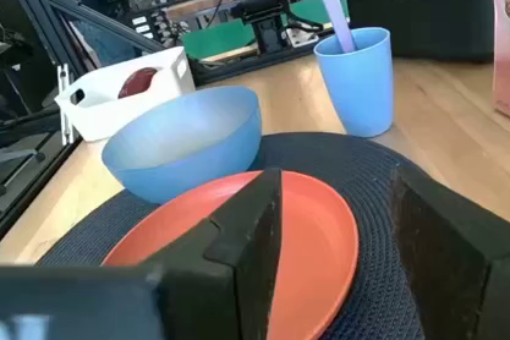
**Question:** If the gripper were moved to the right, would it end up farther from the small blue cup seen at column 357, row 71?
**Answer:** No.

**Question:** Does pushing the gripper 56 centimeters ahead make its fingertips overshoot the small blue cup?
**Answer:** Yes.

